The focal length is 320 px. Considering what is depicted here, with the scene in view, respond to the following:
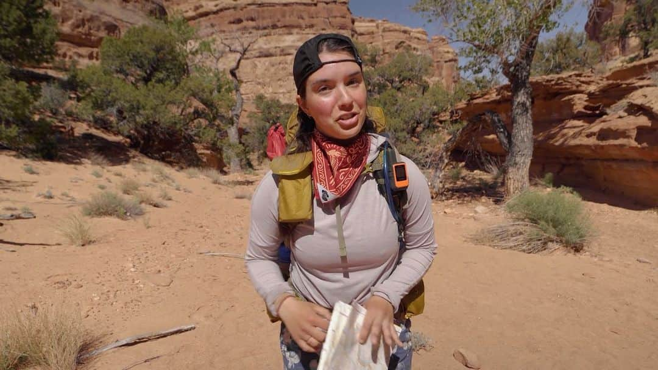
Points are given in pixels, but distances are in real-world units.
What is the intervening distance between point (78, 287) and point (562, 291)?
17.1 feet

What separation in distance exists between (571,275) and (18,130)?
13459 mm

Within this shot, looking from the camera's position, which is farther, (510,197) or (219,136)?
(219,136)

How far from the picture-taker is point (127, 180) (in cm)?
832

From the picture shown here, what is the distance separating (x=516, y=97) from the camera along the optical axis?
26.5 feet

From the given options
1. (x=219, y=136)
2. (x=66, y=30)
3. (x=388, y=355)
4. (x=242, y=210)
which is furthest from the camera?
(x=66, y=30)

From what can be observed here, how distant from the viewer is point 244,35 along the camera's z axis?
1674 inches

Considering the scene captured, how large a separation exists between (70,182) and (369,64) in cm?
1711

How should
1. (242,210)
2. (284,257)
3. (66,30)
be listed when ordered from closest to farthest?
(284,257), (242,210), (66,30)

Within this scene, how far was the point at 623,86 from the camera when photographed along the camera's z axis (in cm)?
791

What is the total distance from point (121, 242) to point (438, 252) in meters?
4.71

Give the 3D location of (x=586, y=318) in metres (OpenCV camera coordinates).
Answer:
(2.53, 1.31, 3.13)

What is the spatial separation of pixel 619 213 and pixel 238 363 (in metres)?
8.32

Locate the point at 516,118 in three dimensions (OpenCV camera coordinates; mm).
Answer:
(4740, -1683, 8031)

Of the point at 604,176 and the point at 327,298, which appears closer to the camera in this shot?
the point at 327,298

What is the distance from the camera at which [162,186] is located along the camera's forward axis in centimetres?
888

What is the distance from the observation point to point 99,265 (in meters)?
3.72

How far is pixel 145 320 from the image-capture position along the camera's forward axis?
294 centimetres

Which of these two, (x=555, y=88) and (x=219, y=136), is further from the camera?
(x=219, y=136)

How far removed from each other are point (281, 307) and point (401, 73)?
18.7m

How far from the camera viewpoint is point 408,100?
13797mm

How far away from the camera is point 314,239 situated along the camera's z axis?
1018 millimetres

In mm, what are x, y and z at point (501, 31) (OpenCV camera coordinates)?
(3964, -3531, 7309)
